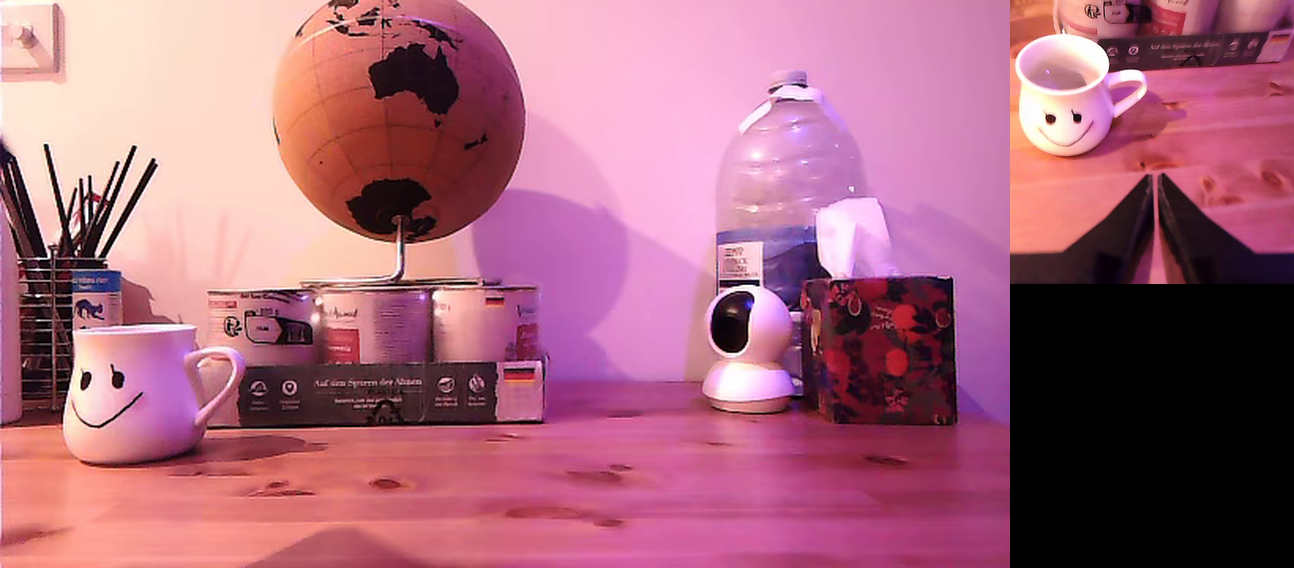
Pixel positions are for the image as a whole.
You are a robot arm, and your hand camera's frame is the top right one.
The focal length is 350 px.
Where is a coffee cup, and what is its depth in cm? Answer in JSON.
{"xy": [1064, 106], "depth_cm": 29.5}
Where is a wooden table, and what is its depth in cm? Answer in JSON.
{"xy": [1261, 128], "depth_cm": 40.1}
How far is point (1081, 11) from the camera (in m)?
0.38
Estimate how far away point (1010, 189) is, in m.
0.32
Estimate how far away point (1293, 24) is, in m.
0.46
